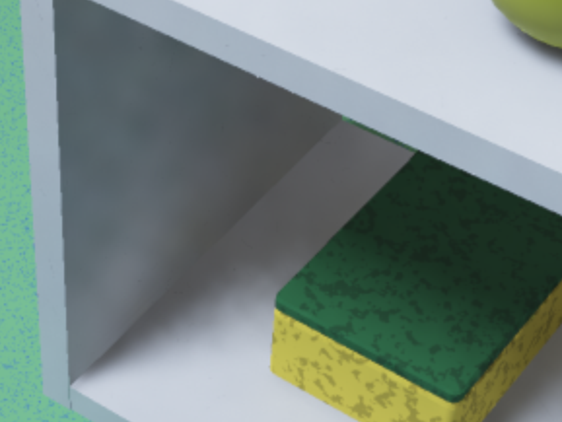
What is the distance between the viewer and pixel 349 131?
717mm

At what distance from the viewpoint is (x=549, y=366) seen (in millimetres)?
628

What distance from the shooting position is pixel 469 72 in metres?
0.446

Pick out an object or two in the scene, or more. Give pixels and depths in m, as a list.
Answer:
- sponge (430, 304): 0.592 m

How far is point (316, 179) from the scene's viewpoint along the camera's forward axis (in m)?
0.694
